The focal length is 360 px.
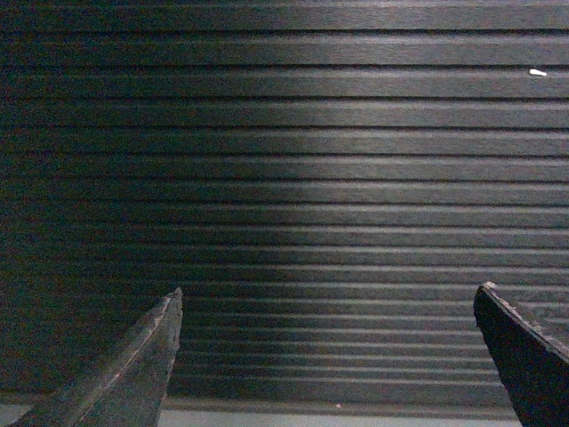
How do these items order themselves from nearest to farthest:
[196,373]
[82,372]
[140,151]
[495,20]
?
[82,372], [495,20], [140,151], [196,373]

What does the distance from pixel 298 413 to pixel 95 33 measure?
0.460m

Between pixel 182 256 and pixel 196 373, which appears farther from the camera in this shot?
pixel 196 373

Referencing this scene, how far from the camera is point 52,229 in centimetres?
34.3

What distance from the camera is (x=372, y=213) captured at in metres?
0.326

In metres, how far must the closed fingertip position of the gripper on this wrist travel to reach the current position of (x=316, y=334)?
0.324

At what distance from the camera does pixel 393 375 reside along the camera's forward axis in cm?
43.4

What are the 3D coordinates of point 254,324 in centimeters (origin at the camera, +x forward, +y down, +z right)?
(40.3, 11.8, -4.1)

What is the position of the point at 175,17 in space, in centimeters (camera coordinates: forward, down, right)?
(25.2, -14.5, -8.2)

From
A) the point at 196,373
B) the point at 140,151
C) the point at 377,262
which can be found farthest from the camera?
the point at 196,373

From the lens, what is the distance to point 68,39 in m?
0.261

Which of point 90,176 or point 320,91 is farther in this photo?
point 90,176

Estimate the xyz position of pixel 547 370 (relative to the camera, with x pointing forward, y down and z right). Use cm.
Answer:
(7.3, 3.1, 5.3)

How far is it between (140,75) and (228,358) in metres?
0.325

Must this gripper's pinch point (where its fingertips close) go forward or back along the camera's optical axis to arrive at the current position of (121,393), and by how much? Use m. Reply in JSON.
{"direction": "back", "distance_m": 0.031}

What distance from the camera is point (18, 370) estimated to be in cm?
42.5

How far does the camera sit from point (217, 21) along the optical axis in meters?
0.253

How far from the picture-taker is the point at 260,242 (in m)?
0.345

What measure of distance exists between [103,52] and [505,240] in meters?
0.380

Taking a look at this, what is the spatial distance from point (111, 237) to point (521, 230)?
391mm

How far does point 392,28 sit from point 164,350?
0.846ft

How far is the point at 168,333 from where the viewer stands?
0.296ft

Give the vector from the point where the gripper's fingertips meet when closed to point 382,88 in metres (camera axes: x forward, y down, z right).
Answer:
(0.170, -0.124, 0.061)

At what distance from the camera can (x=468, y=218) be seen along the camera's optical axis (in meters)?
0.327

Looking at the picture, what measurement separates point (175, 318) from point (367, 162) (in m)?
0.238

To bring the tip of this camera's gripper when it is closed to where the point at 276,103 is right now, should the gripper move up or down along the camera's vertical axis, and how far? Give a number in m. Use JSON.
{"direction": "up", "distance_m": 0.115}

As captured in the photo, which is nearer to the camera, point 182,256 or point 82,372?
point 82,372
